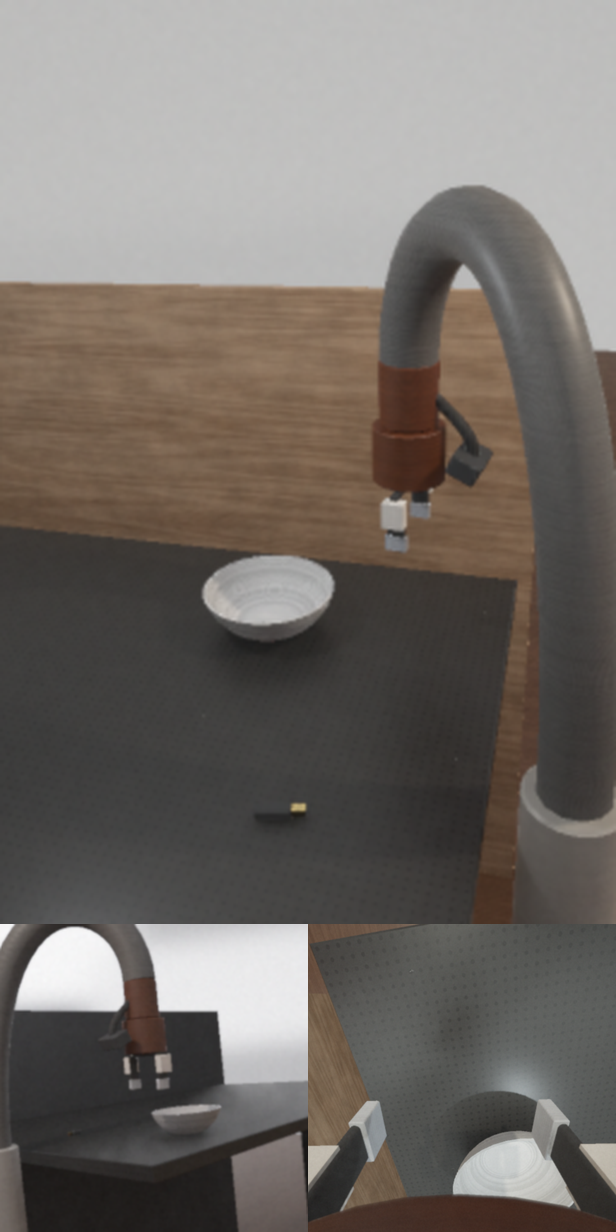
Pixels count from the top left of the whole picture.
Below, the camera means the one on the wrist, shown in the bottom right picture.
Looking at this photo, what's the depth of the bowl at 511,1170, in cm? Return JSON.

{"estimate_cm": 27.4}

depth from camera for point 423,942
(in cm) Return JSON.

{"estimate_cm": 16.1}

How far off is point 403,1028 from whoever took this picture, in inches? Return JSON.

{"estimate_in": 7.5}

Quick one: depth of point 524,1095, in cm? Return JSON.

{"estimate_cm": 22.7}

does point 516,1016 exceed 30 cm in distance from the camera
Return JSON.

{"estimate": false}

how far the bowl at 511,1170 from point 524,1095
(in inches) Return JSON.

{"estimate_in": 4.8}

